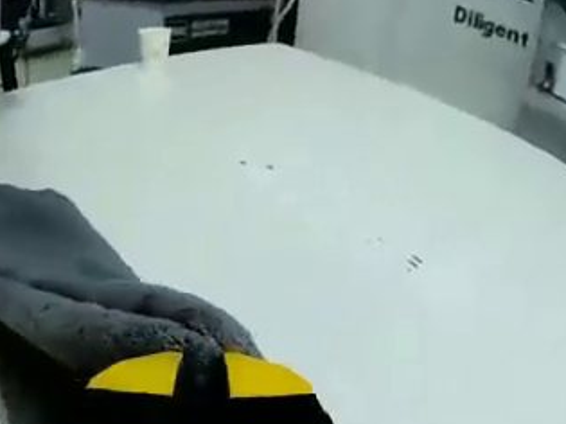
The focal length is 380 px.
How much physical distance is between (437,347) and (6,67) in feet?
2.71

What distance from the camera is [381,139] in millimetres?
570

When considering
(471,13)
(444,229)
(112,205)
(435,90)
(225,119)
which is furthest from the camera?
(435,90)

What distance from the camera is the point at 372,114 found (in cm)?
65.4

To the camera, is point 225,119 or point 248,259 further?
point 225,119

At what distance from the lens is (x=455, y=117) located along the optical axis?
2.398 feet

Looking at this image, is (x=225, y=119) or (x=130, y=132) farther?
(x=225, y=119)

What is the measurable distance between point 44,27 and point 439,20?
3.81m

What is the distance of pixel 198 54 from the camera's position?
2.753 feet

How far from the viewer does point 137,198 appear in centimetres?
36.7

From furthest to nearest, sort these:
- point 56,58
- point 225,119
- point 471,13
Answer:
point 56,58
point 471,13
point 225,119

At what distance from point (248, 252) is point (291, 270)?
0.04m

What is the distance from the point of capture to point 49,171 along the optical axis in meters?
0.38

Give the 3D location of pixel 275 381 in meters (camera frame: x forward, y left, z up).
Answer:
(0.092, 0.000, -0.044)

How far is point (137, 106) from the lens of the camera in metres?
0.55

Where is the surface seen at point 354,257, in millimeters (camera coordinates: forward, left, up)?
(346, -67, -42)

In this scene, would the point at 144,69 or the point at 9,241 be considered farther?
the point at 144,69

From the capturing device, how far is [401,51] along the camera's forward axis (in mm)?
2262

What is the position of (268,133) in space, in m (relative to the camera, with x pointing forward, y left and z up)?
(0.526, 0.018, 0.109)

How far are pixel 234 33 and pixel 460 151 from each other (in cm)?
210.1

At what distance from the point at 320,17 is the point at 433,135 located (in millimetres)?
2137

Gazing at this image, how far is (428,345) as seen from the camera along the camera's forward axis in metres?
0.27

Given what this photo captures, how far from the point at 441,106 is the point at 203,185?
2.000 feet
